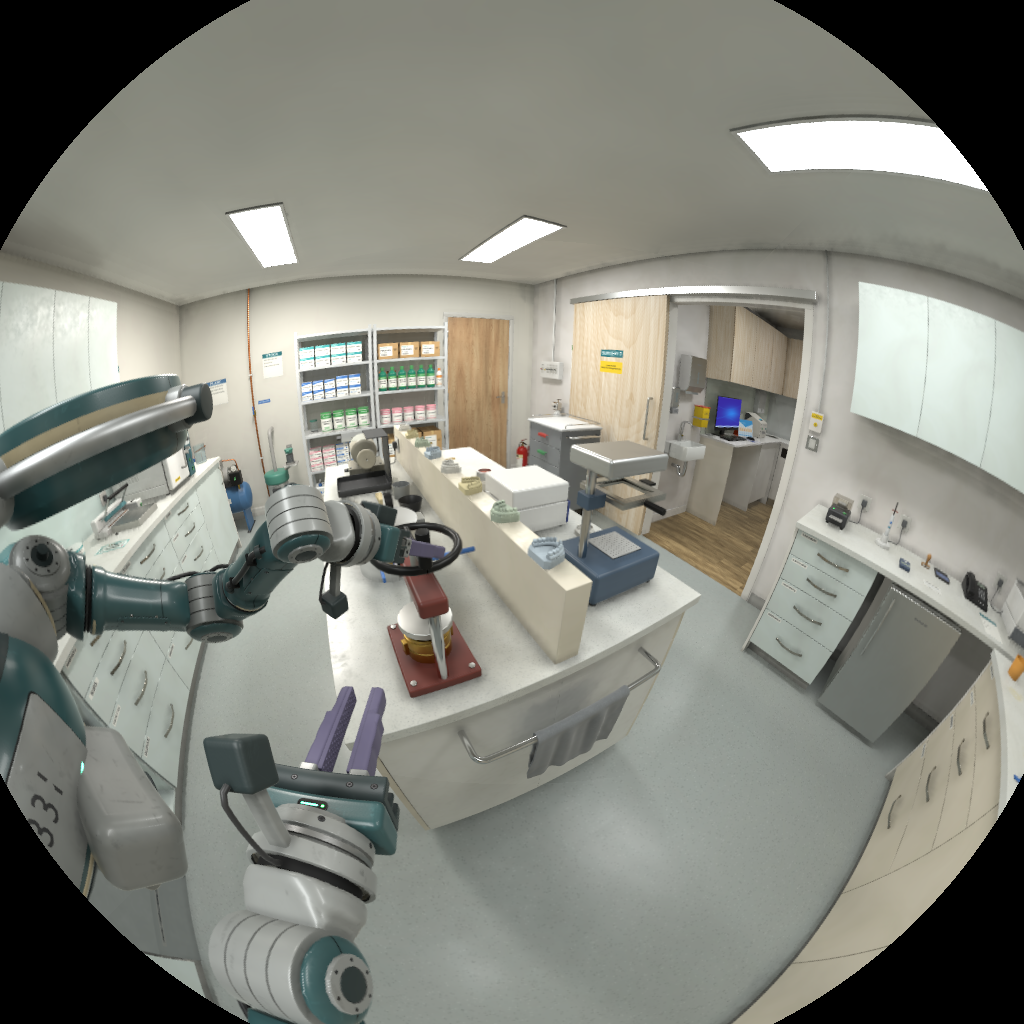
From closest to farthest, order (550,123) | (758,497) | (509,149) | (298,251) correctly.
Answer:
(550,123), (509,149), (298,251), (758,497)

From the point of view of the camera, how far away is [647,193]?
1164mm

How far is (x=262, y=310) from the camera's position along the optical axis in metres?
2.449

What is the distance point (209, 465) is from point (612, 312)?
3.695 m

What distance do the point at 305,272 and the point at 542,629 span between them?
3.613 m

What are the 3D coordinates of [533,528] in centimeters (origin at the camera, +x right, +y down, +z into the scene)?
(7.3, 5.6, 117.1)

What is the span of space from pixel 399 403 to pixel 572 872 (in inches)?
160.19

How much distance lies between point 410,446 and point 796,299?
2446 mm

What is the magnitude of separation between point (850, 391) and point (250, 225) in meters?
3.619

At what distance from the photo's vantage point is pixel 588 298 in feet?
9.537

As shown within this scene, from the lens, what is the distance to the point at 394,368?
134.38 inches

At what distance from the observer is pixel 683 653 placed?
1.748 meters

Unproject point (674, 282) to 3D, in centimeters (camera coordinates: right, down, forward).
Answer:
(128.3, -181.1, 210.8)

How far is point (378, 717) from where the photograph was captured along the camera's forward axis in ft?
0.715

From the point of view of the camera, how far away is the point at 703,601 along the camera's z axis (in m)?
2.174

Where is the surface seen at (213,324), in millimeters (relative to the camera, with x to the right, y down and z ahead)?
(-3035, -1907, 2217)

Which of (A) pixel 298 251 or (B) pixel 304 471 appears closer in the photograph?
(A) pixel 298 251

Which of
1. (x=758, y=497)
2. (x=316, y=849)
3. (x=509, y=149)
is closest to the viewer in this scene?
(x=316, y=849)

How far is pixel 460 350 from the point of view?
144.77 inches

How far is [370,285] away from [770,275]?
3.594m

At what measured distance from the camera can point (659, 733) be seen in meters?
1.289

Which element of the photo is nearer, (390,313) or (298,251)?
(298,251)
